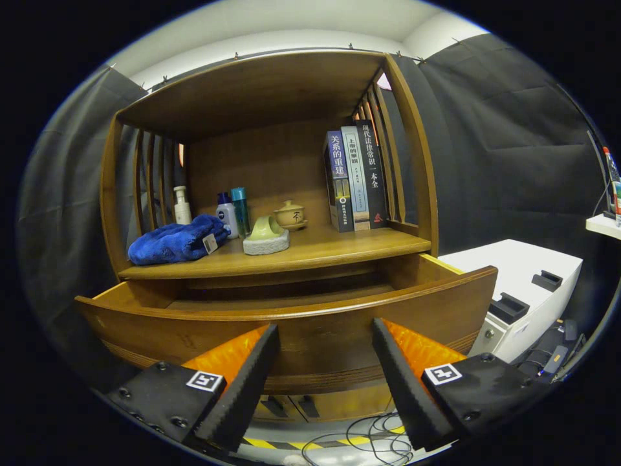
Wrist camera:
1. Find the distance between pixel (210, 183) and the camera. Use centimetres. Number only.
62.6
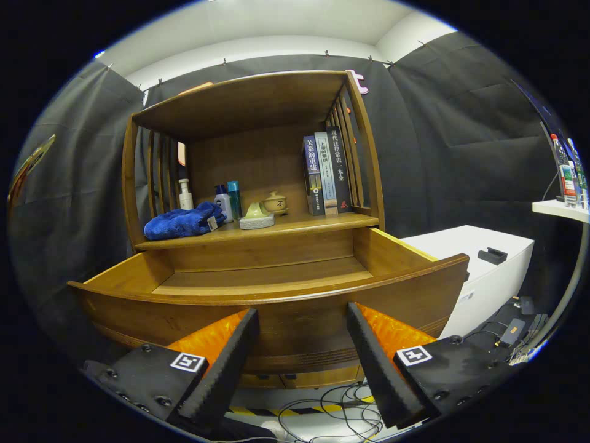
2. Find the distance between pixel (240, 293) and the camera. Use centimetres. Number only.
36.9
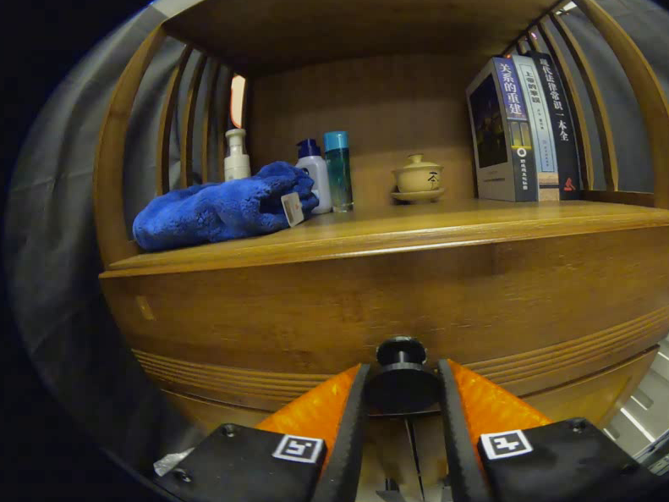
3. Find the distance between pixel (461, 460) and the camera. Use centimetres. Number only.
5.2
